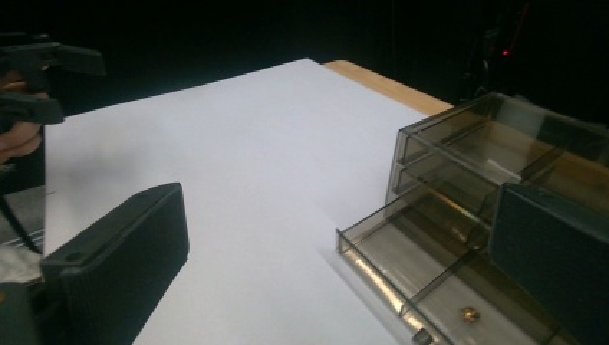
the spot at (434, 230) z distance from camera - 0.286 m.
the spot at (451, 318) z distance from camera - 0.231 m.
the spot at (96, 194) z distance from camera - 0.357 m.
the spot at (292, 292) z distance from camera - 0.254 m.
the spot at (287, 95) z distance from camera - 0.562 m.
the spot at (219, 230) z distance from camera - 0.310 m.
d(the spot at (451, 318), the spot at (434, 230)) - 0.078 m.
range to the spot at (210, 319) - 0.238 m.
